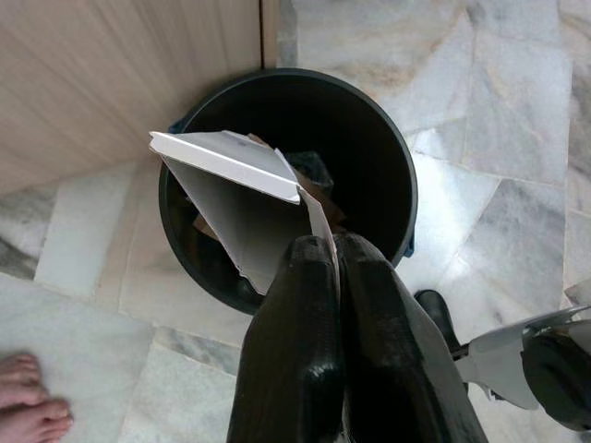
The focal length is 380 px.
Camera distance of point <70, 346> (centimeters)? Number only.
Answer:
63.3
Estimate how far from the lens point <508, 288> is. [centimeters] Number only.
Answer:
71.8
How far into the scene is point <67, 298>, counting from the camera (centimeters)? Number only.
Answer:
64.6
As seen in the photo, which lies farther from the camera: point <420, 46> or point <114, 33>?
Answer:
point <420, 46>
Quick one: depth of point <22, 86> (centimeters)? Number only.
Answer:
35.5
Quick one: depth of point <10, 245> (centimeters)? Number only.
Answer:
65.1
